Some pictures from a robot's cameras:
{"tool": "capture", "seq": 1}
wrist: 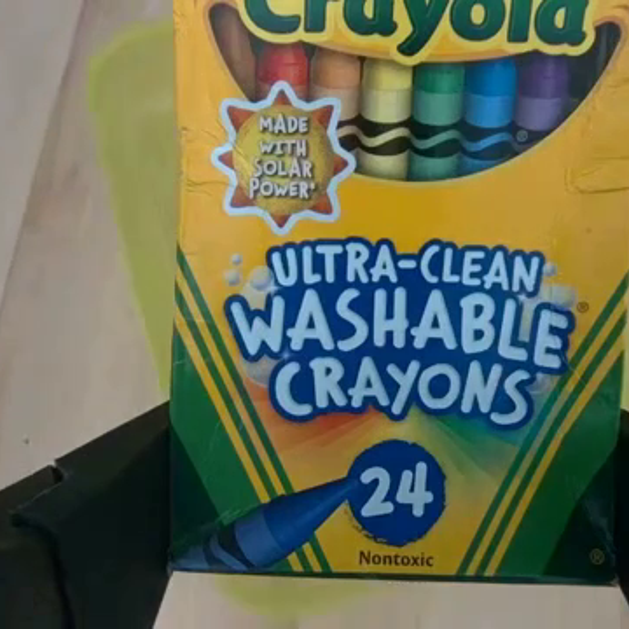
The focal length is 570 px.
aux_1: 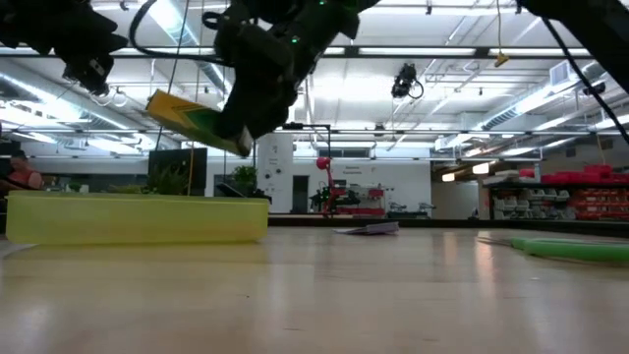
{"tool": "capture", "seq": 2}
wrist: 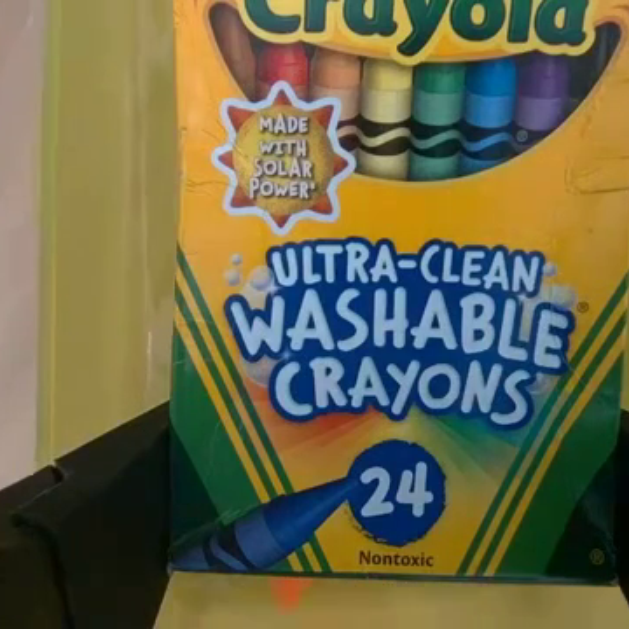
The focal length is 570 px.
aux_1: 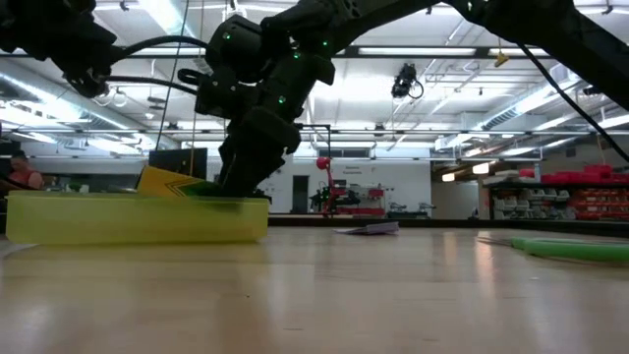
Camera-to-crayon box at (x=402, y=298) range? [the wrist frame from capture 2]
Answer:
8 centimetres.
